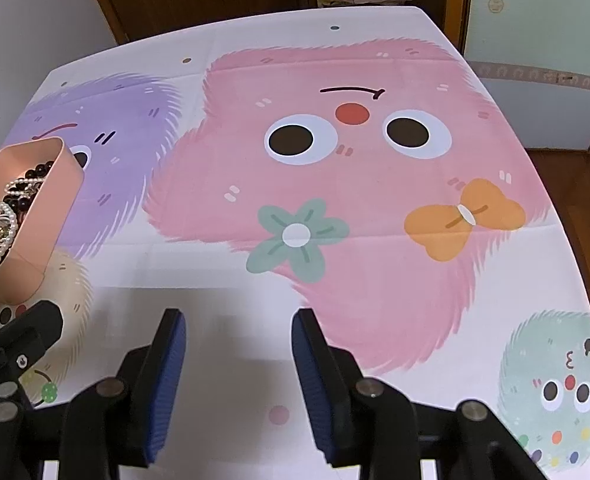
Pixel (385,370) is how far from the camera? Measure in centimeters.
Roughly 22 cm.
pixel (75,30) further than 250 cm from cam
No
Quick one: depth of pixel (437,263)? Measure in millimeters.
Maybe 251 mm.
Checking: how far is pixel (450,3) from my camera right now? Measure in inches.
Somewhere near 28 in.
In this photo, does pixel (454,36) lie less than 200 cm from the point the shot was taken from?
Yes
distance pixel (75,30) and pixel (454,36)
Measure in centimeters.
I'd say 134 cm.
